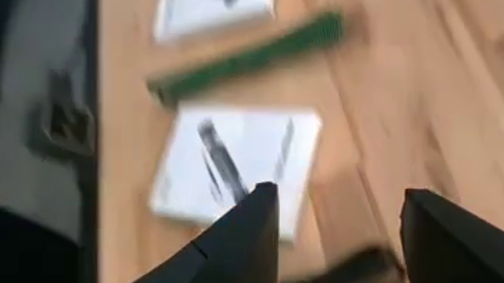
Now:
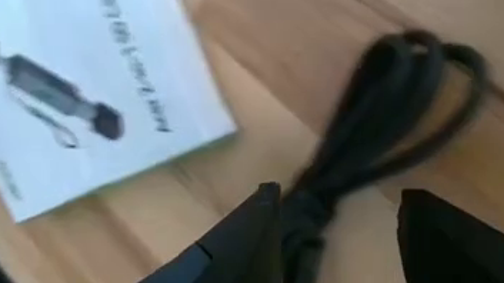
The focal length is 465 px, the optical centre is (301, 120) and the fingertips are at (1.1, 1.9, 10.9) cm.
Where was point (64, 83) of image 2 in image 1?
[235, 170]
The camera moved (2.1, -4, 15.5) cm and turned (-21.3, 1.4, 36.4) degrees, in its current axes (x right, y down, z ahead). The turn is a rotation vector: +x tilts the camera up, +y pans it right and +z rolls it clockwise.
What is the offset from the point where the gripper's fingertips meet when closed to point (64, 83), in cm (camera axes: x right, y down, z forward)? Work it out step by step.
Match in image 1: (235, 170)
Lens distortion: small
Corrected for the turn = (235, 170) rotated by (21.3, -1.4, -36.4) degrees = (212, 40)
Shift in x = 212 - 64 = 148 px
Pixels from centre = 212 - 301 = -89 px
Depth = (focal length * move right - pixels from centre * move ahead) / shift = (465 * 2.1 - (-89) * 15.5) / 148 = (976.5 - (-1379.5)) / 148 = 2356 / 148 = 15.9 cm
Right of the camera = (x - centre x) * depth / focal length = (64 - 301) * 15.9 / 465 = -8.1 cm
Down from the camera = (y - centre y) * depth / focal length = (83 - 120) * 15.9 / 465 = -1.3 cm
Offset = (right, down, depth) - fingertips = (-8.1, -1.3, 15.9) - (1.1, 1.9, 10.9) = (-9.2, -3.2, 5.0) cm
Between the fingers? no
